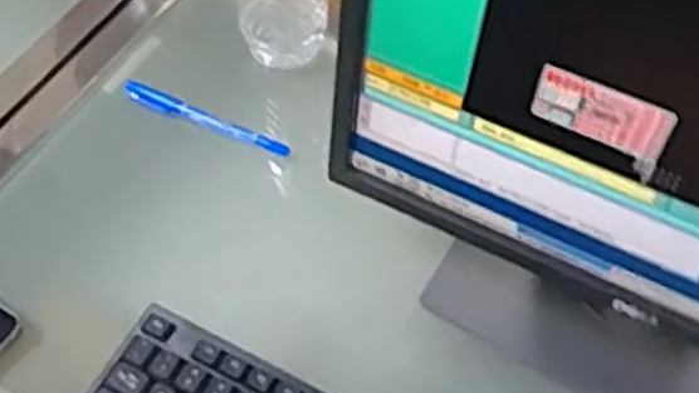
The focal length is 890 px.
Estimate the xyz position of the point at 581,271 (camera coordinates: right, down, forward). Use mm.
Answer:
(134, 43, 515)

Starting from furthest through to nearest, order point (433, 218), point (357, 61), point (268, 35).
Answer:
point (268, 35)
point (433, 218)
point (357, 61)

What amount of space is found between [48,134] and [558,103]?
16.22 inches

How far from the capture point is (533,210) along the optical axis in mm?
499

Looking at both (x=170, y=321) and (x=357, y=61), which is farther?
(x=170, y=321)

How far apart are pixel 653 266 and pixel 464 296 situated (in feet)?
0.524

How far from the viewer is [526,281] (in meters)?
0.602

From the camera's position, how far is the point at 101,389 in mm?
540

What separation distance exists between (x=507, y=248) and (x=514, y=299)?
0.084m

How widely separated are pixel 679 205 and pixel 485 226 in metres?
0.116

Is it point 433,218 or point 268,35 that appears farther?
point 268,35

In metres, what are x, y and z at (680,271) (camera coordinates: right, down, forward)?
(0.176, 0.040, 0.474)

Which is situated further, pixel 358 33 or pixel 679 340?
pixel 679 340

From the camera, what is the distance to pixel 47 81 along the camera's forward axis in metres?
0.708

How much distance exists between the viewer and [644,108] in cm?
41.7

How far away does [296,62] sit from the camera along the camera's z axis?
2.347 feet

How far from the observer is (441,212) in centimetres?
53.5

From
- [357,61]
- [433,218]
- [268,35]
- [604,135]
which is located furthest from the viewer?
[268,35]

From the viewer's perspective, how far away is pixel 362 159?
0.541 meters

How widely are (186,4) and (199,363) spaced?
34.2 centimetres

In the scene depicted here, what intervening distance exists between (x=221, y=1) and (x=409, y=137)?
1.051ft

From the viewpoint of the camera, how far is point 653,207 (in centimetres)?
45.3

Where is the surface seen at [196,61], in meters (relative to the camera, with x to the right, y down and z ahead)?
(-0.125, -0.111, 0.734)
